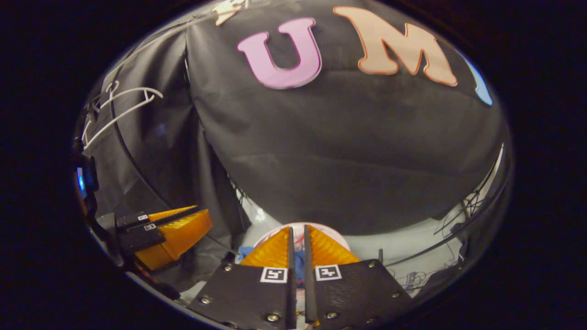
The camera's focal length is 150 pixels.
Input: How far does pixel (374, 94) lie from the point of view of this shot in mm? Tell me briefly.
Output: About 308 mm.
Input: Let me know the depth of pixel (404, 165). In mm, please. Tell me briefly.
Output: About 397 mm.
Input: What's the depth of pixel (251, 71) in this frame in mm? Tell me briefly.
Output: 378 mm.
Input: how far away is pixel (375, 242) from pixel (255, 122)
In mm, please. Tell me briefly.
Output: Estimated: 945 mm.
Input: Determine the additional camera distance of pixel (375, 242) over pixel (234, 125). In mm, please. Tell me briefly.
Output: That's about 145 mm.
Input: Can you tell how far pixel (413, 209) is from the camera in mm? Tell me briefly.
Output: Depth: 490 mm.
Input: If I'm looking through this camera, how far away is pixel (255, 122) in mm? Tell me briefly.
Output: The camera is 498 mm from pixel (255, 122).
